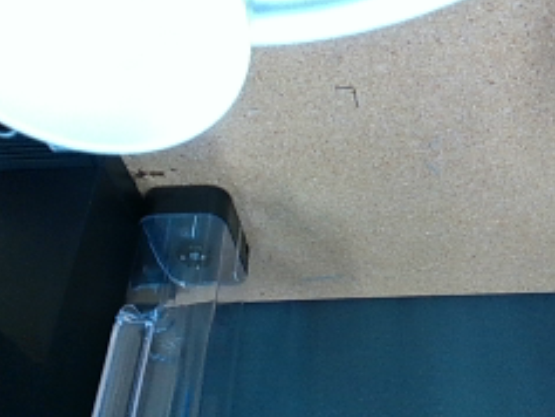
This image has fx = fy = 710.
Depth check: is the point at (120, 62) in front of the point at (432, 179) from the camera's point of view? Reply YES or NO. YES.
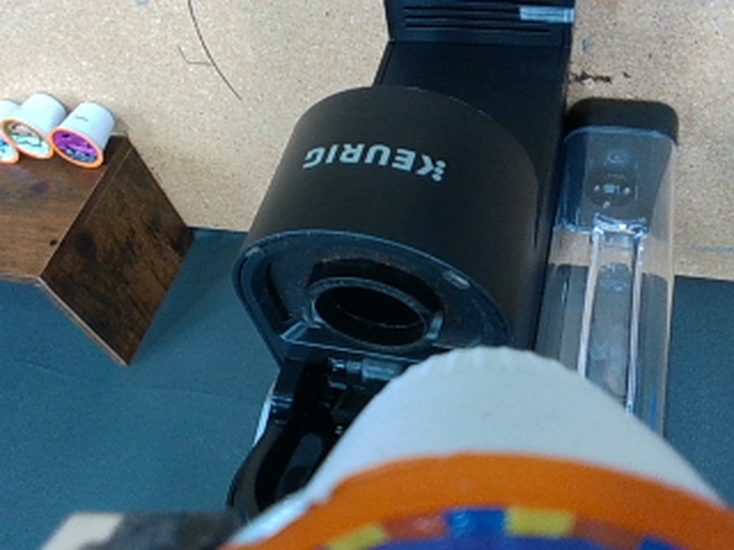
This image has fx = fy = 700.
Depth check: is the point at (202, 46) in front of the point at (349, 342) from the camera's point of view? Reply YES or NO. NO.
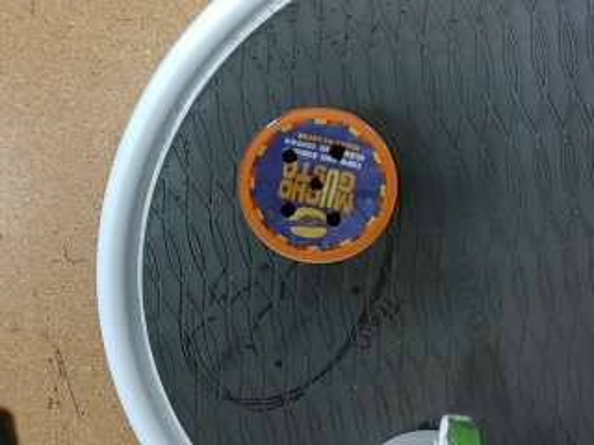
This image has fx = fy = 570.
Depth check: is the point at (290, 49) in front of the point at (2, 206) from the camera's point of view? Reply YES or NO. YES.
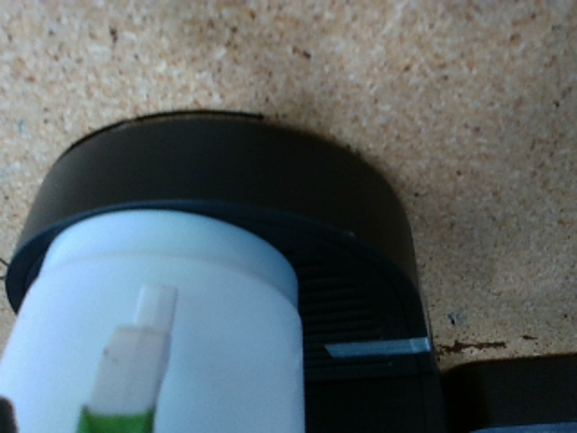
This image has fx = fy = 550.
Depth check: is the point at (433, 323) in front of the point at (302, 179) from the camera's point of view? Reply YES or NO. NO.
